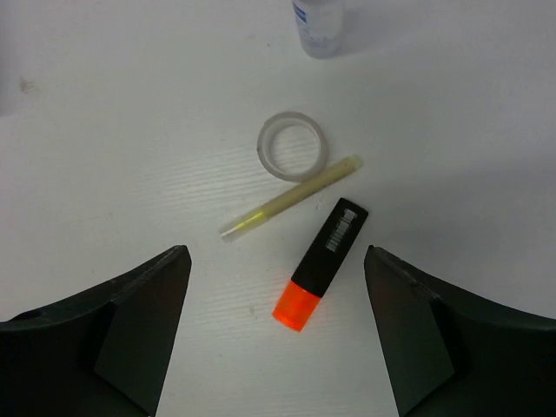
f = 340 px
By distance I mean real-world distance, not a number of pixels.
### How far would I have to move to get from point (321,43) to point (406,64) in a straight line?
6.6 cm

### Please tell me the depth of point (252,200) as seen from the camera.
27.2 cm

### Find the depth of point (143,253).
28.8 cm

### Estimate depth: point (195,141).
27.7 cm

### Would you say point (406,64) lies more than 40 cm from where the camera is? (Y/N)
N

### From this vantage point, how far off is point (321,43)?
23.4 cm

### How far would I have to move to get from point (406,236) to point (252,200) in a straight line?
12.0 cm

